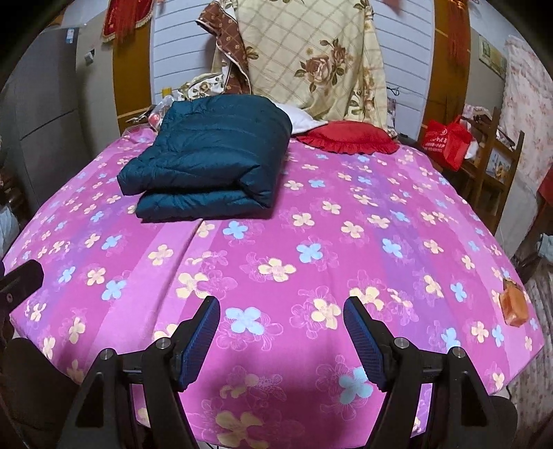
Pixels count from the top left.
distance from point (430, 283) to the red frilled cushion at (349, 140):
22.5 inches
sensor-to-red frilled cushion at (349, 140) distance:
25.6 inches
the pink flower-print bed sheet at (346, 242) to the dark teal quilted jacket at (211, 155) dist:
9.6 inches
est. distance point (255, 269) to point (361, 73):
43.0 inches
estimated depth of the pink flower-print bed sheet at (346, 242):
12.7 inches
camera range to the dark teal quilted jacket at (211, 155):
11.3 inches
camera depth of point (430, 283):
10.3 inches
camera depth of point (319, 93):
33.6 inches
